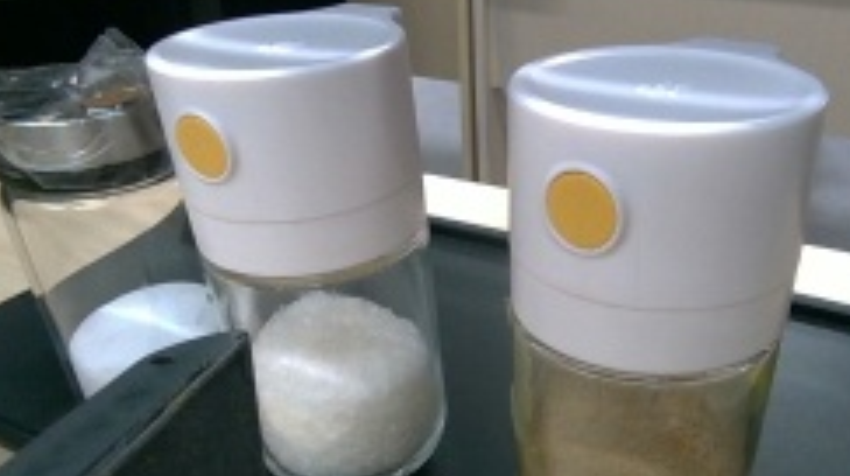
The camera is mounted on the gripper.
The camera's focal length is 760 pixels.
Q: How wide should I open the fingers to get around the white cap at <662, 131>?
A: 53 mm
Q: depth check: the yellow button at <582, 211> vs the jar at <281, 85>, which is farther
A: The jar
Q: In this picture, how far from the camera is the white cap at <662, 131>?
A: 123 mm
Q: How far is the jar at <281, 85> away from the yellow button at <582, 211>?
A: 72 mm
